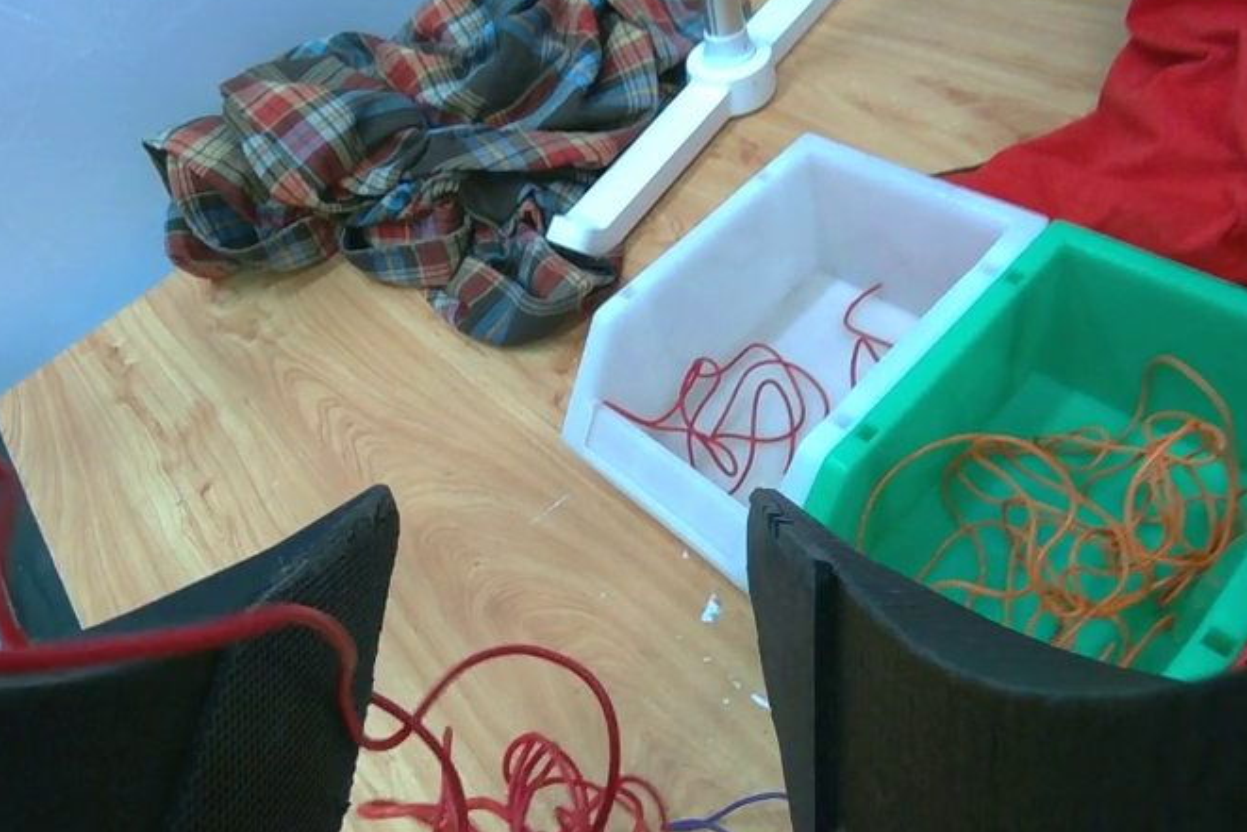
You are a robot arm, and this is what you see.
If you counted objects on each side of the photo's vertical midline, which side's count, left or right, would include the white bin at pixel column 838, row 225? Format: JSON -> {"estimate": "right"}
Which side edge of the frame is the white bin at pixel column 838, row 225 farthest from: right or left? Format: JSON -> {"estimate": "left"}
